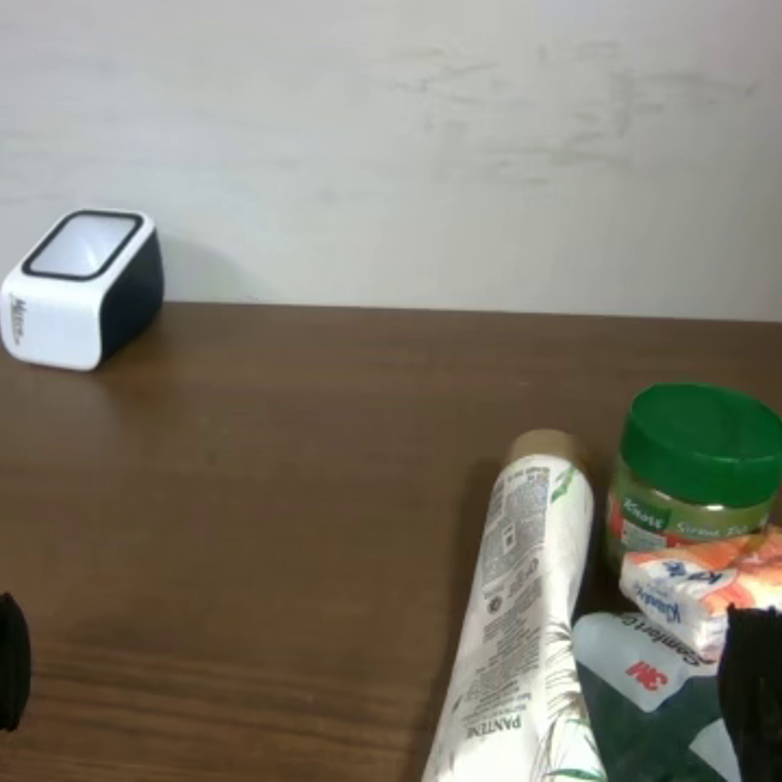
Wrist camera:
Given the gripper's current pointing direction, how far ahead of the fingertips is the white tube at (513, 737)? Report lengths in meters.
0.079 meters.
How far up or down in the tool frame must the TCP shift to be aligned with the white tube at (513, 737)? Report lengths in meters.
0.115 meters down.
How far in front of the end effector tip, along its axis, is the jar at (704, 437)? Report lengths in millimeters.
188 millimeters.
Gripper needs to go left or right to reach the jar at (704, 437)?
Right.
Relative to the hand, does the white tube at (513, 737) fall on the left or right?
Right.
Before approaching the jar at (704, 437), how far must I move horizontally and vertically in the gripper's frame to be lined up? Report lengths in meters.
0.145 meters right and 0.070 meters down.
